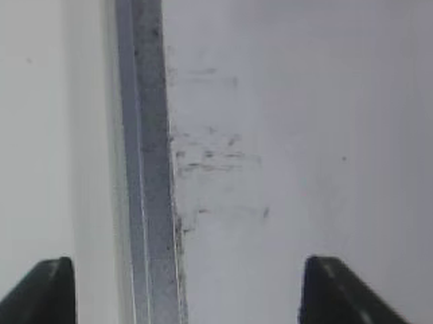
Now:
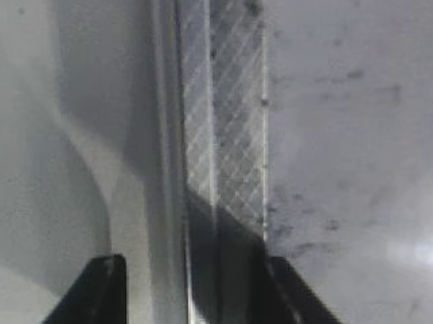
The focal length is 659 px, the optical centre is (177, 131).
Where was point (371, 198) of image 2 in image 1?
[229, 139]
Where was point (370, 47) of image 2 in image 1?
[218, 55]
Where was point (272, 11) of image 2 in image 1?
[165, 34]
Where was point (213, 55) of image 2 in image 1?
[136, 52]
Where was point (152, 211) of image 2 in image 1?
[111, 148]
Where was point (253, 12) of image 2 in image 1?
[155, 33]
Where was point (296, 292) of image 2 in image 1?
on the gripper
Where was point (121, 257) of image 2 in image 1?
on the gripper
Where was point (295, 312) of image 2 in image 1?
on the gripper
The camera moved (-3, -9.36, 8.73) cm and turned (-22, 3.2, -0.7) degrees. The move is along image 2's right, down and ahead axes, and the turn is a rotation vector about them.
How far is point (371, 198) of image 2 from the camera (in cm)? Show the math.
Same point in image 1: (229, 139)
Lens distortion: small
Corrected for the turn = (229, 139) rotated by (22, -3.2, 0.7) degrees = (196, -125)
Parallax in y = -125 - 198 = -323 px
Pixels from centre = -125 - 131 = -256 px
Depth = (focal length * move down - pixels from centre * move ahead) / parallax = (659 * (-9.36) - (-256) * 8.73) / (-323) = (-6168.24 - (-2234.88)) / (-323) = -3933.36 / (-323) = 12.2 cm
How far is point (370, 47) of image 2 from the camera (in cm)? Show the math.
Same point in image 1: (218, 55)
Lens distortion: small
Corrected for the turn = (218, 55) rotated by (22, -3.2, 0.7) degrees = (186, -227)
Parallax in y = -227 - 47 = -274 px
Pixels from centre = -227 - 131 = -358 px
Depth = (focal length * move down - pixels from centre * move ahead) / parallax = (659 * (-9.36) - (-358) * 8.73) / (-274) = (-6168.24 - (-3125.34)) / (-274) = -3042.9 / (-274) = 11.1 cm
